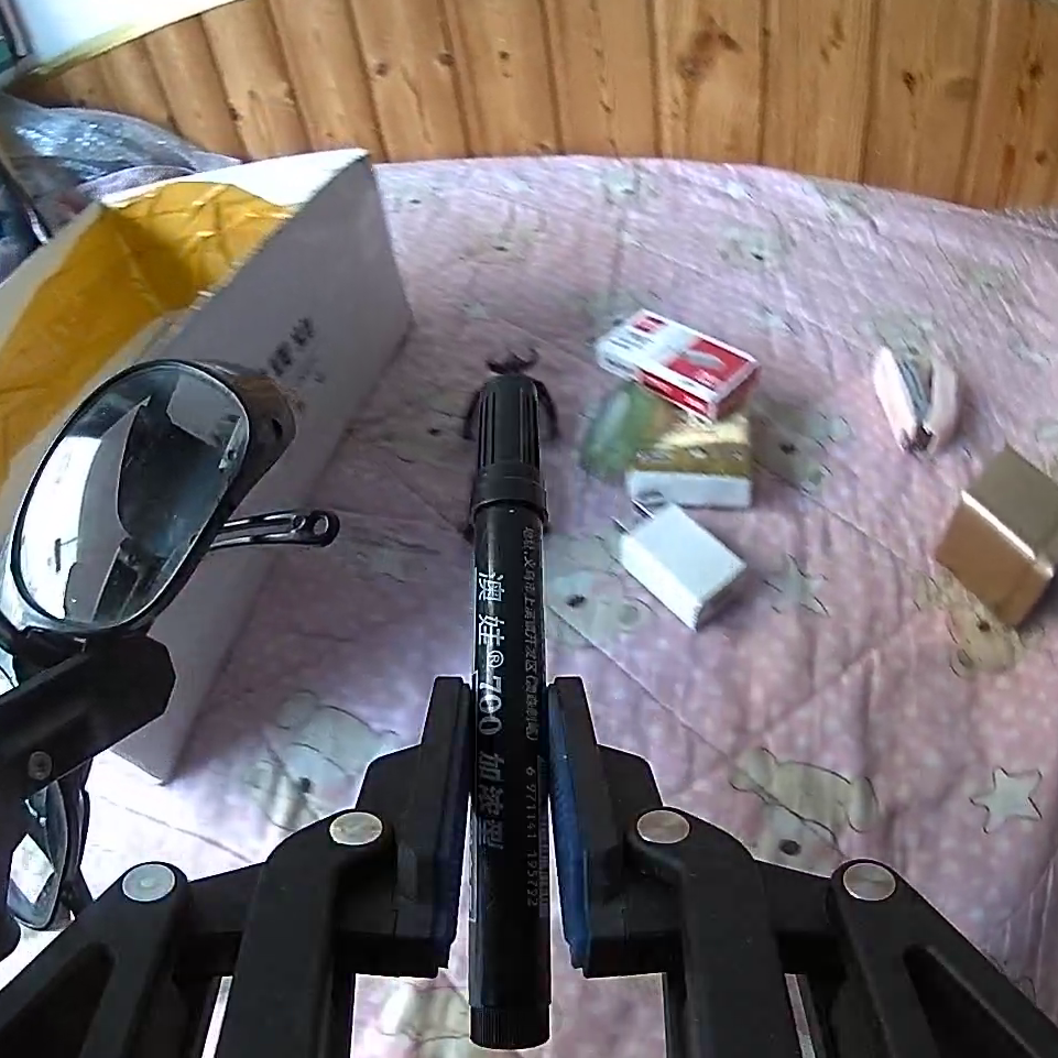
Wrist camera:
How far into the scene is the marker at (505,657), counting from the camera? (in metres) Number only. 0.118
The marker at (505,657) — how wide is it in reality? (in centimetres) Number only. 1.2
